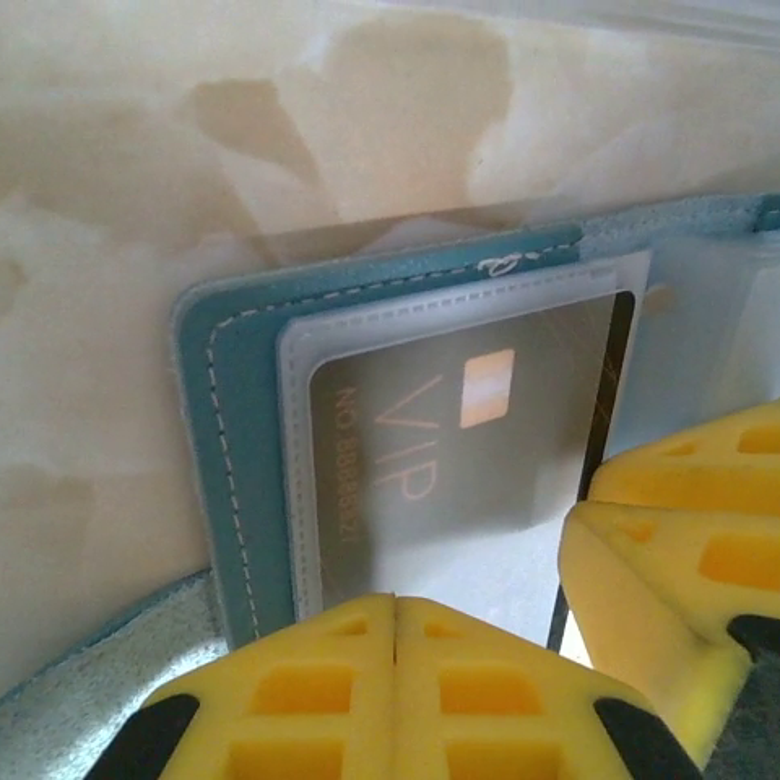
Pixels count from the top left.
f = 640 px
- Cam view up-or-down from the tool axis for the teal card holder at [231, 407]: up
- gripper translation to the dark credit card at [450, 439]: 1 cm right, then 3 cm up, then 1 cm forward
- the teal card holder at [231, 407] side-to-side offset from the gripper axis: 2 cm left
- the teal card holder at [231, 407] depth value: 7 cm
